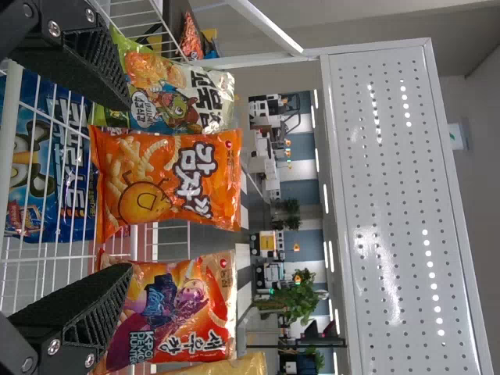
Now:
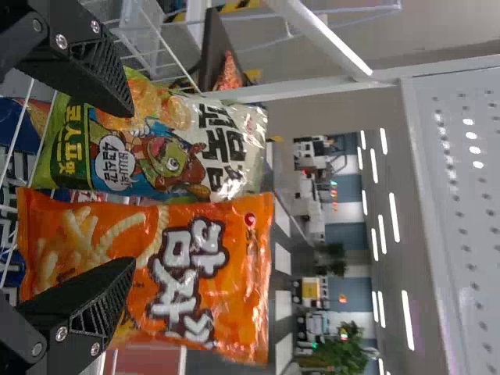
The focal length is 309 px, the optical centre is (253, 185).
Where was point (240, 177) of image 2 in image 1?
[219, 120]
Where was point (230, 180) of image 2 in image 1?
[213, 121]
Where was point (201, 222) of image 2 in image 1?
[200, 145]
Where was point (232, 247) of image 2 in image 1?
[219, 159]
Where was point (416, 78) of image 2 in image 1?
[330, 55]
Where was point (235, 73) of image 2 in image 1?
[195, 34]
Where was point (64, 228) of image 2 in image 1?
[121, 148]
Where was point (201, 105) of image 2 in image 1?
[191, 71]
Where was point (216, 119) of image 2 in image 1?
[202, 81]
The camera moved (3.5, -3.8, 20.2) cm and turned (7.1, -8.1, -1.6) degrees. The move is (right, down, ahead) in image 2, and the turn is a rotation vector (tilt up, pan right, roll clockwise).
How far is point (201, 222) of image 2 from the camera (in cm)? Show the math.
Same point in image 1: (200, 145)
Lens distortion: small
Corrected for the turn = (200, 145) rotated by (-7.1, 8.1, 1.6) degrees = (245, 183)
Disparity in x = 245 - 201 = 44 px
Pixels from centre = 245 - 253 = -8 px
Depth = (focal length * move right - pixels from centre * move ahead) / disparity = (309 * 3.5 - (-8) * 20.2) / 44 = (1081.5 - (-161.6)) / 44 = 1243.1 / 44 = 28.3 cm
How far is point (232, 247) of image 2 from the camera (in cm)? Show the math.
Same point in image 1: (219, 159)
Lens distortion: small
Corrected for the turn = (219, 159) rotated by (-7.1, 8.1, 1.6) degrees = (263, 197)
Disparity in y = 197 - 247 = -50 px
Pixels from centre = 197 - 185 = 12 px
Depth = (focal length * move down - pixels from centre * move ahead) / disparity = (309 * (-3.8) - 12 * 20.2) / (-50) = (-1174.2 - 242.4) / (-50) = -1416.6 / (-50) = 28.3 cm
